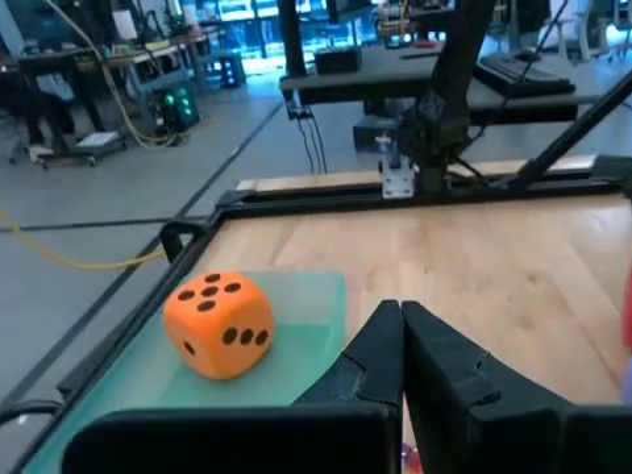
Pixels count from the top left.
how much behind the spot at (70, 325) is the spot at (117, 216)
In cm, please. roughly 100.5 cm
